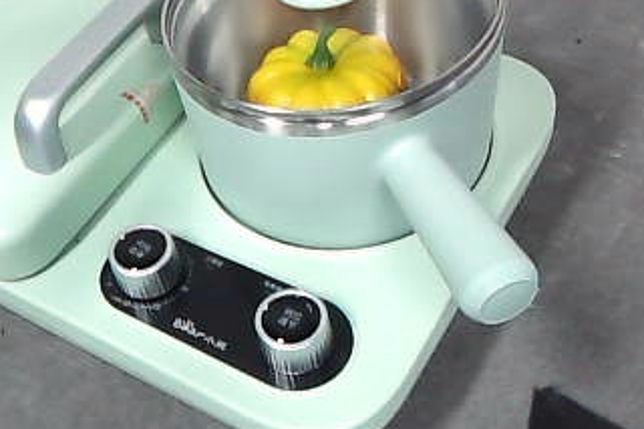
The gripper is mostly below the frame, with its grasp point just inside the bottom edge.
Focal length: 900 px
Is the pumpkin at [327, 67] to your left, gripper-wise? Nope
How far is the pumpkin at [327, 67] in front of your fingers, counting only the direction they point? 13.2 inches
